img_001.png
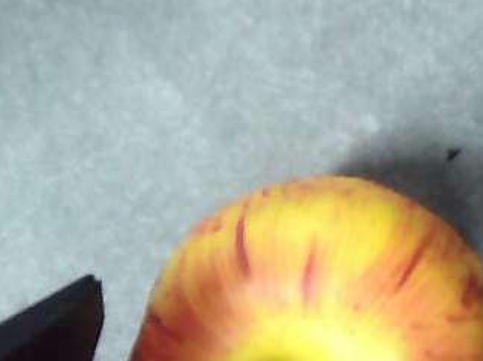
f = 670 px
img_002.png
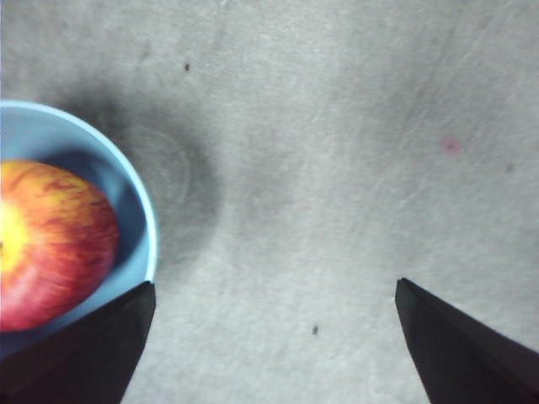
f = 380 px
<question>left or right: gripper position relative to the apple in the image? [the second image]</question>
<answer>right</answer>
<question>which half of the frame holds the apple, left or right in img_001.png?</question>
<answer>right</answer>
